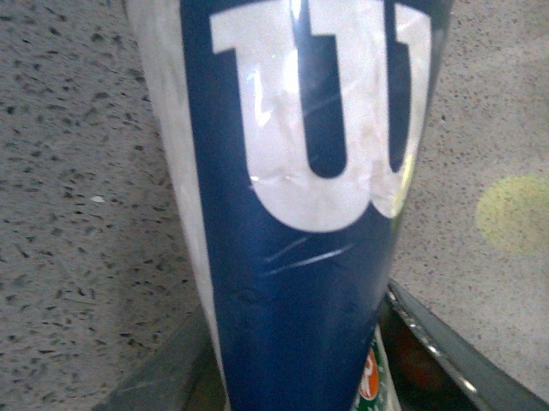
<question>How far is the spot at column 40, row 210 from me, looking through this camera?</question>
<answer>9.3 cm.</answer>
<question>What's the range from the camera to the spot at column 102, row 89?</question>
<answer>9.8 cm.</answer>
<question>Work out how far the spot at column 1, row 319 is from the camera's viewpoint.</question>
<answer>9.0 cm.</answer>
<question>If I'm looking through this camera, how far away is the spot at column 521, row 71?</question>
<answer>21.9 cm.</answer>
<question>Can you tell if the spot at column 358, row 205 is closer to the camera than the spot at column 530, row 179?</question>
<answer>Yes.</answer>
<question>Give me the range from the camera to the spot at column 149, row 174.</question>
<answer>10.6 cm.</answer>
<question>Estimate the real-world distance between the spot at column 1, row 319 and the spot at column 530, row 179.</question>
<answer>29.0 cm.</answer>
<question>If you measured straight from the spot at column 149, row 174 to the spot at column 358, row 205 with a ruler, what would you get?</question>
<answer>7.3 cm.</answer>
